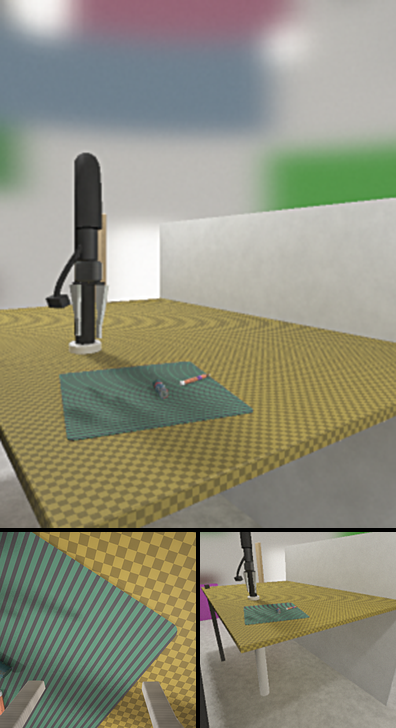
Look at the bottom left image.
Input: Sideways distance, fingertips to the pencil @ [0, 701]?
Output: Maybe 172 mm to the left.
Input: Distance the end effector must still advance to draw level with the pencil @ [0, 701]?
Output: 96 mm from the fingertips.
